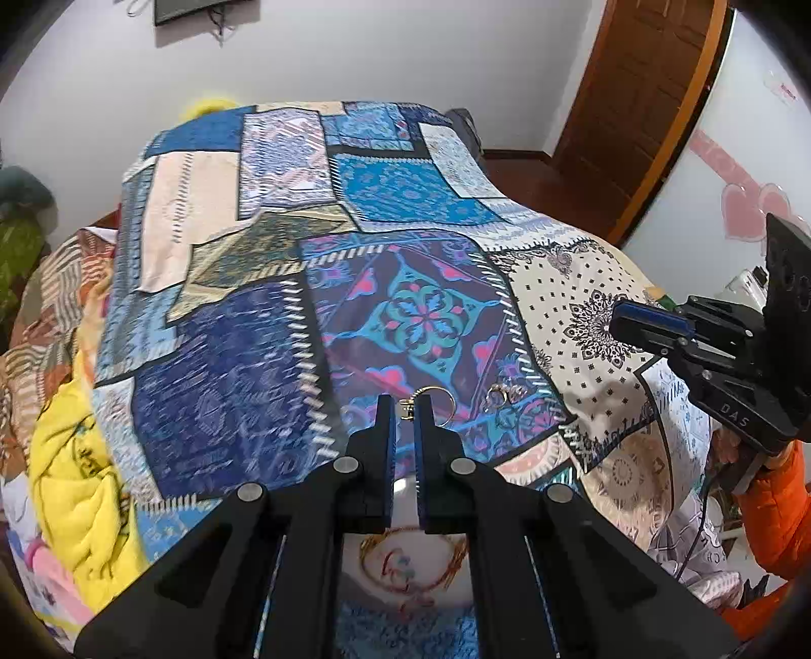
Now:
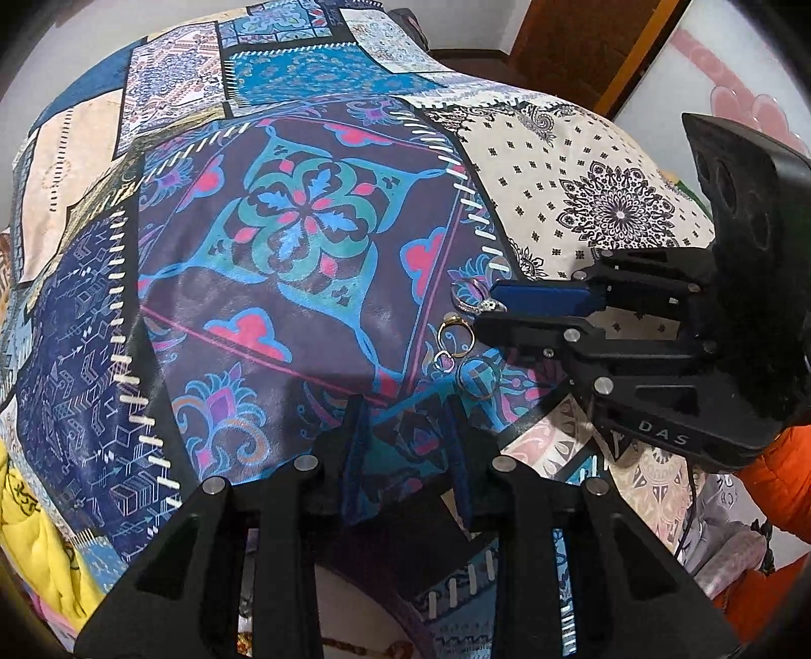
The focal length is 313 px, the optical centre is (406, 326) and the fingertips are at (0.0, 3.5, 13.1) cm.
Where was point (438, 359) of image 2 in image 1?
[487, 405]
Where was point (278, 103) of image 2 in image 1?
[389, 224]
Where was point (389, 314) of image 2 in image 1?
[465, 379]
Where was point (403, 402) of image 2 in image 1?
[470, 422]
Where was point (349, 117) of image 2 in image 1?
[445, 256]
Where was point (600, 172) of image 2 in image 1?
[598, 298]
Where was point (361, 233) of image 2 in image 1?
[454, 335]
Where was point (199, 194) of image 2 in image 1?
[361, 292]
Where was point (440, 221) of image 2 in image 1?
[494, 332]
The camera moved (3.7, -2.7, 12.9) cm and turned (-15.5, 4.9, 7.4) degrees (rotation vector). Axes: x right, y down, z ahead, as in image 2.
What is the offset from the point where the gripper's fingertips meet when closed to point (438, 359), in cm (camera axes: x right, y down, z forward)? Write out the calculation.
Same point in image 1: (487, 405)
Lens distortion: too large to triangulate
Depth ≈ 14.2 cm
Right of the camera = (x - centre x) × depth / focal length = (438 - 406) × 14.2 / 313 = 1.5 cm
Down from the camera = (y - centre y) × depth / focal length = (359 - 326) × 14.2 / 313 = 1.5 cm
Offset = (right, down, depth) - fingertips = (1.5, 1.5, 14.2) - (0.0, 3.5, 13.1) = (1.5, -2.0, 1.1) cm
Between the fingers? no
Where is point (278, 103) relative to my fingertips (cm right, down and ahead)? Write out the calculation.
Same point in image 1: (389, 224)
Lens distortion: too large to triangulate
Depth ≈ 20.5 cm
Right of the camera ≈ -11.3 cm
Down from the camera ≈ -19.6 cm
Offset = (right, down, depth) - fingertips = (-11.3, -19.6, 20.5) - (0.0, 3.5, 13.1) = (-11.3, -23.1, 7.4) cm
Between the fingers? no
